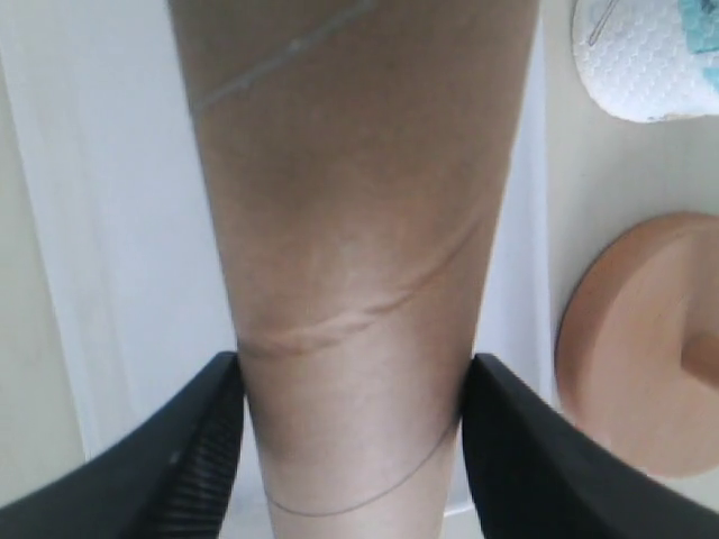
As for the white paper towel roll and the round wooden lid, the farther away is the round wooden lid.
